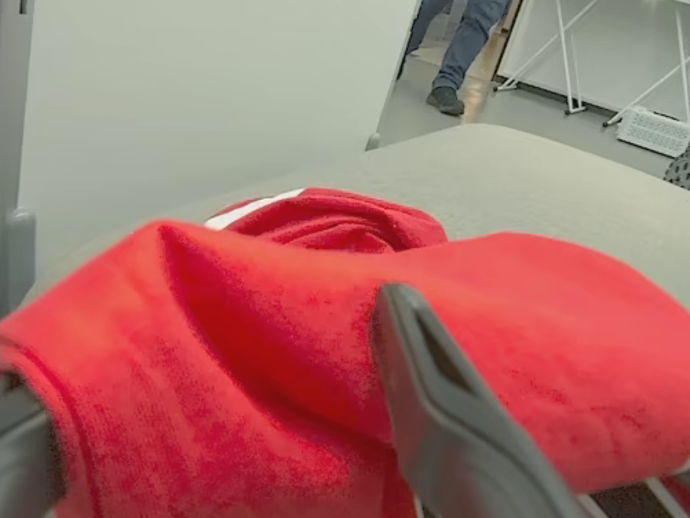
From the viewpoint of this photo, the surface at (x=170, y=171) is 101.0 centimeters away.
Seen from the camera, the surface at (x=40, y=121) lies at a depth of 77.0 centimeters.
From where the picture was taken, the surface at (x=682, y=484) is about 15.2 centimeters away.
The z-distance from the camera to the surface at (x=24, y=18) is 70.2 centimeters.
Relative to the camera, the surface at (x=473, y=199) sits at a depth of 85.2 centimeters.
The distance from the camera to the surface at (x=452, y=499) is 8.4 centimeters.
